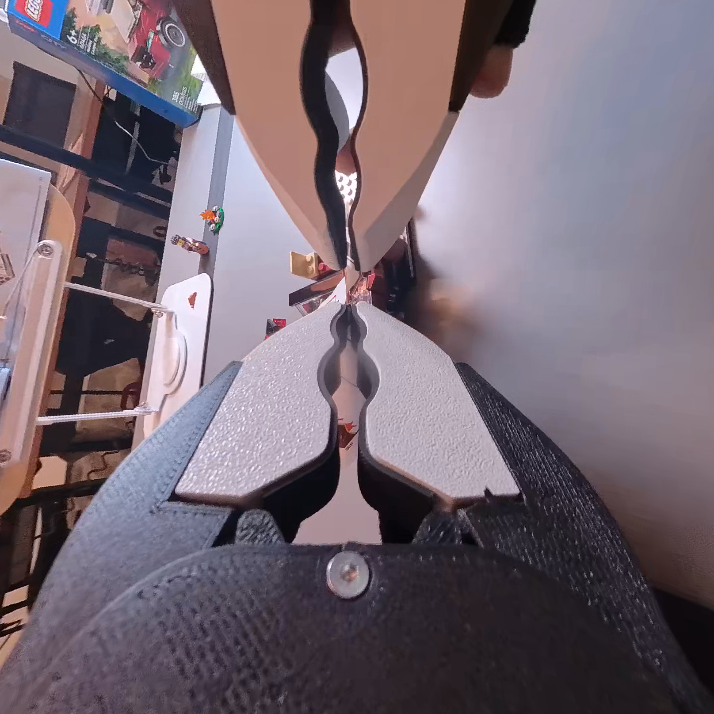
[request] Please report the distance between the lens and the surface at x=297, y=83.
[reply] It's 0.088 m away.
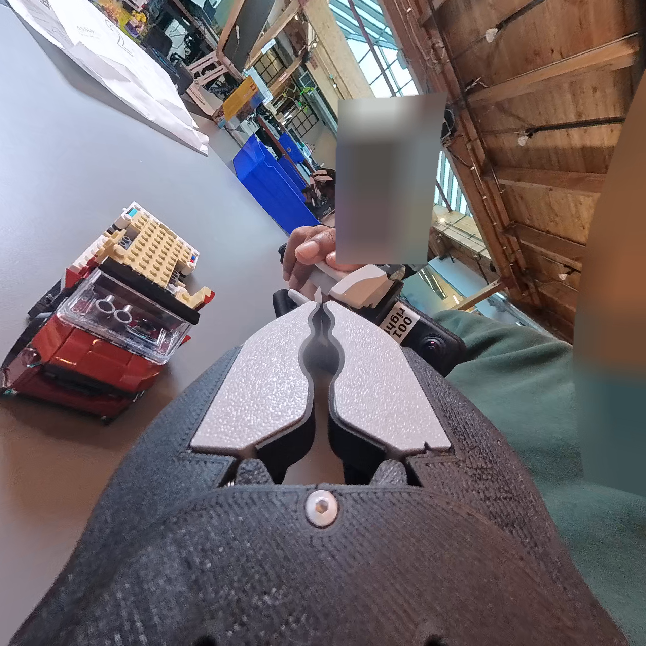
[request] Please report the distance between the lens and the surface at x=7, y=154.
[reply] It's 0.180 m away.
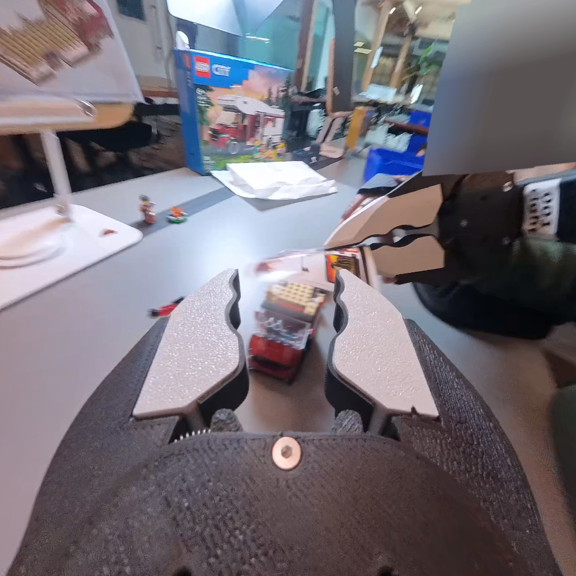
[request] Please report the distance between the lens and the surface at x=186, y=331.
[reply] It's 0.085 m away.
